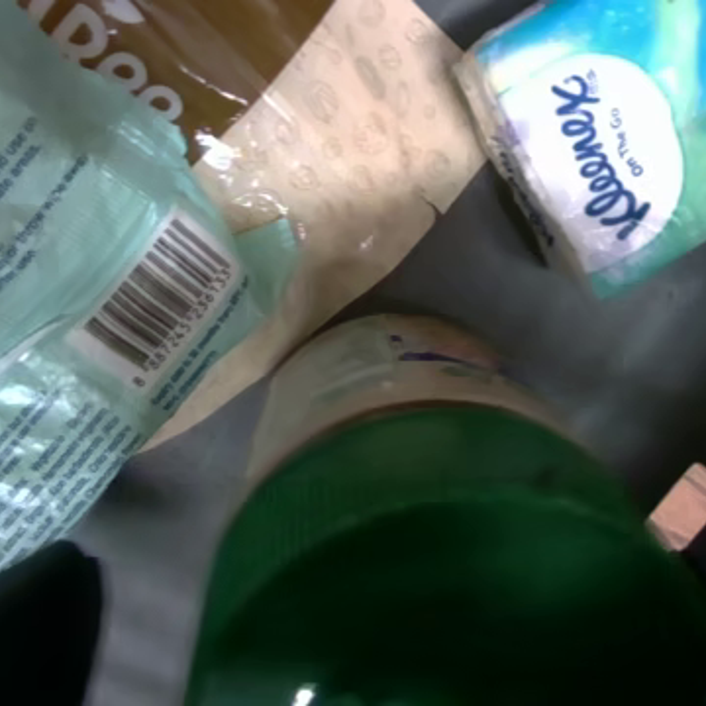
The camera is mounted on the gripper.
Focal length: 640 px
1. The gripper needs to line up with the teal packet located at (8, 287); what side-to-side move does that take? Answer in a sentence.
Centering the tool tip on the teal packet located at (8, 287) calls for a sideways translation of 0.052 meters left.
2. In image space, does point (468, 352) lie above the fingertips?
Yes.
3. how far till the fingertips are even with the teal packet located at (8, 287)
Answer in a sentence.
Along the tool axis, the teal packet located at (8, 287) sits beyond the tool tip by 0.017 meters.
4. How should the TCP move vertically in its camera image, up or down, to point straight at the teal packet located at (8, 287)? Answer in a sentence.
Pointing the TCP at the teal packet located at (8, 287) means moving it in the image up.
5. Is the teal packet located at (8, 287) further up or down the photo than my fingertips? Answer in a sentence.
In the photo, the teal packet located at (8, 287) appears further up.
